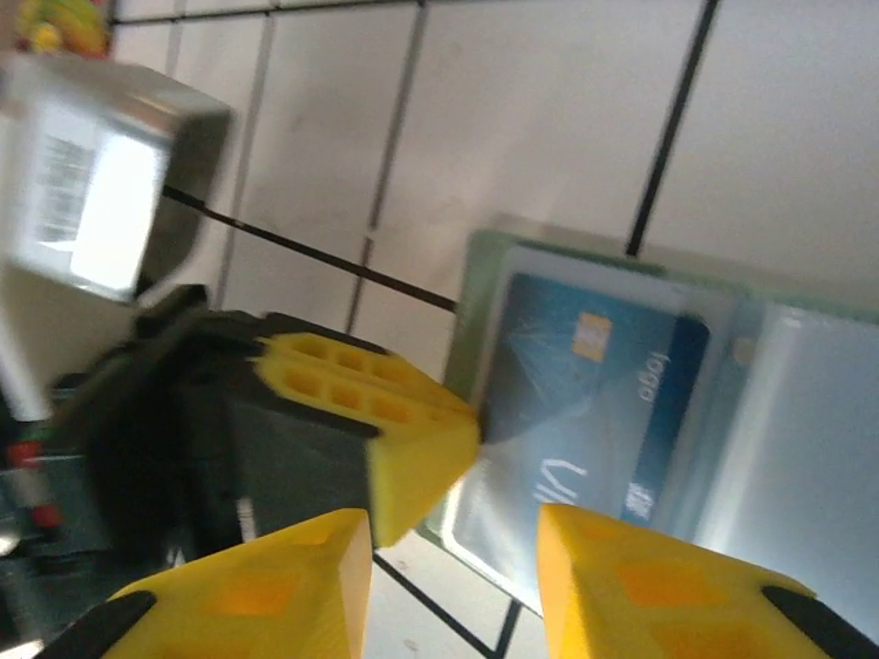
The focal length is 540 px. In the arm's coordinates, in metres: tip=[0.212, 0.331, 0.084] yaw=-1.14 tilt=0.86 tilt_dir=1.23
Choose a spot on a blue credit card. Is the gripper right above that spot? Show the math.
Blue credit card: at (594, 371)
Going straight down, the gripper lands at: (597, 485)
Error right in the image: about 0.001 m
Error up in the image: about 0.029 m
Image right, in the arm's axes = (cos(yaw), sin(yaw)) = (cos(-1.14), sin(-1.14)) = (0.418, -0.909)
Image up, in the arm's axes = (-sin(yaw), cos(yaw)) = (0.909, 0.418)
Move = error right * image right + error up * image up = 0.001 * (0.418, -0.909) + 0.029 * (0.909, 0.418) = (0.027, 0.011) m
Goal = tip + move = (0.212, 0.331) + (0.027, 0.011) = (0.239, 0.342) m
Distance to move = sqrt(0.027^2 + 0.011^2) = 0.029 m
Lined up (within 0.02 m)? 0.029 >= 0.02, so no
